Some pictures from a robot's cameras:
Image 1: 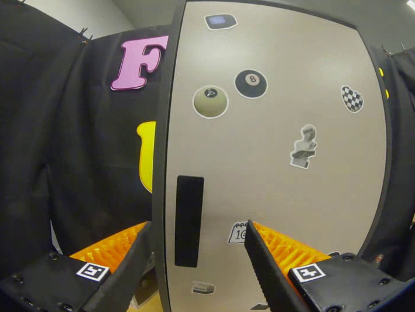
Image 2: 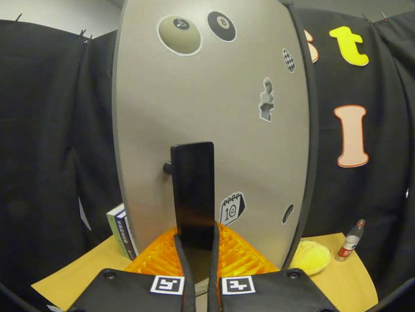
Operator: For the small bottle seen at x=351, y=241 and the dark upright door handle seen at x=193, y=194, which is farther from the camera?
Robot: the small bottle
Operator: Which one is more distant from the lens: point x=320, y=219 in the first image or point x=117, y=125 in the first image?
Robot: point x=117, y=125 in the first image
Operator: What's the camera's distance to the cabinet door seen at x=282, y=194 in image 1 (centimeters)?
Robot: 23.6 cm
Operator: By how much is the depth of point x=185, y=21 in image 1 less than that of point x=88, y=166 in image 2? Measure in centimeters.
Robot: 62.2 cm
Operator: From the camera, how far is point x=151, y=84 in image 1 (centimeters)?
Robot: 74.9 cm
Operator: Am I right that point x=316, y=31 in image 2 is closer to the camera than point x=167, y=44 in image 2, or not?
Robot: no
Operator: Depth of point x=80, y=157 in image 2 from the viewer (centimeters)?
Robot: 85.9 cm
